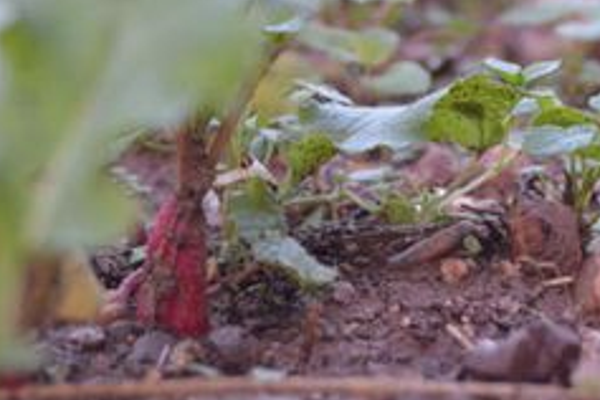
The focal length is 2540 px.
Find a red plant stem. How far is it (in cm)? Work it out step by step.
Position in the image: (181, 244)
Edge pixels: (170, 330), (196, 122)
Size in pixels = sqrt((196 - 170)^2 + (330 - 122)^2) = 210 px
Actual size ≈ 4.3 cm
Depth = focal length * actual size / size in pixels = 2540 * 4.3 / 210 = 52.0 cm
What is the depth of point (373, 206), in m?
0.587
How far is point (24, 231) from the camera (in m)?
0.419
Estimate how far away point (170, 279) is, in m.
0.526
